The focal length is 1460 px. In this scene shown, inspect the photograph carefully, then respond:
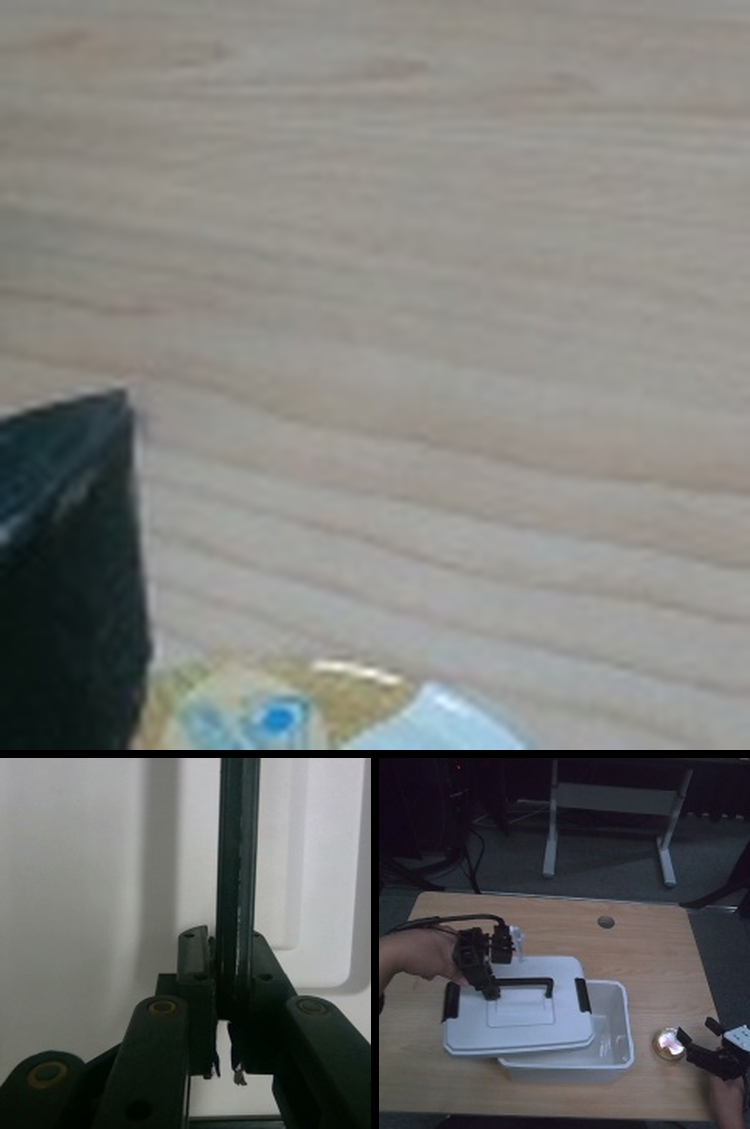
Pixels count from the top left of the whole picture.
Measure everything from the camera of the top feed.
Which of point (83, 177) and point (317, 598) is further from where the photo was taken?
point (83, 177)

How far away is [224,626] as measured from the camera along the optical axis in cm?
18.8

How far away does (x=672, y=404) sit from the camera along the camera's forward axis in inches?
8.14

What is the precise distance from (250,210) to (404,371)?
6.3 centimetres

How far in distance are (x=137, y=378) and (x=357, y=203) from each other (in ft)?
0.189

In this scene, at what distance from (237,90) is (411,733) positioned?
208 mm

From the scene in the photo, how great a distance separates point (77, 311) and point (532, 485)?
9.5cm

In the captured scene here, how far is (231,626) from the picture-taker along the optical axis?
0.615ft

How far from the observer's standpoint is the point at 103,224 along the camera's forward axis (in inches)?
11.03

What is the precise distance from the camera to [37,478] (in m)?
0.086

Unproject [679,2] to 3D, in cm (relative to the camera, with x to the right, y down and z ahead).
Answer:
(6.8, -8.3, 32.1)

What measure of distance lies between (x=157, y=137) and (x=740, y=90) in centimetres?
11.8

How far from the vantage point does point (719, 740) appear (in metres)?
0.158

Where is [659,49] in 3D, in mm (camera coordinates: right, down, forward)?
(60, -68, 304)

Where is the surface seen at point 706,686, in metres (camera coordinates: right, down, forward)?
(0.038, 0.036, 0.164)

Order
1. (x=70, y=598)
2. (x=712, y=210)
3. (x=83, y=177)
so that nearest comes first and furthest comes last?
1. (x=70, y=598)
2. (x=712, y=210)
3. (x=83, y=177)

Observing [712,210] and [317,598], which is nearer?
[317,598]

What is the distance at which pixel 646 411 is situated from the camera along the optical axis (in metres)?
0.207

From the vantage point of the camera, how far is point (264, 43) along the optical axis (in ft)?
1.105

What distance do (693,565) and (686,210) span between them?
3.46 inches

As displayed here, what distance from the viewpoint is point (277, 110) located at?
1.010 feet

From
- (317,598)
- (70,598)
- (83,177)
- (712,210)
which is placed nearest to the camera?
(70,598)
